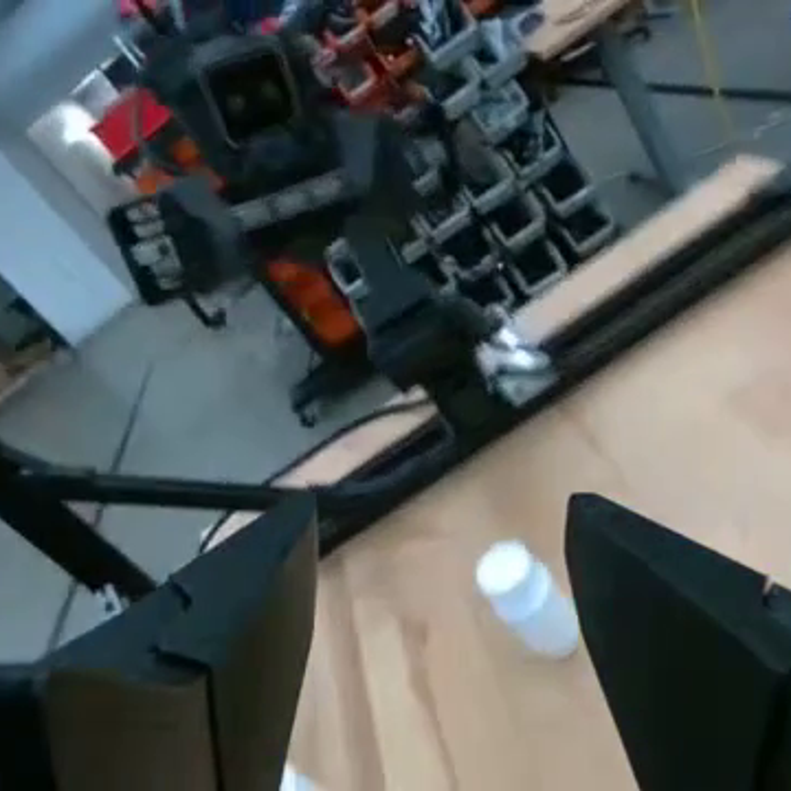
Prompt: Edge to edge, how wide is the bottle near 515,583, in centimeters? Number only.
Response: 3.8

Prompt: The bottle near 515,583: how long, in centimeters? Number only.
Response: 8.5

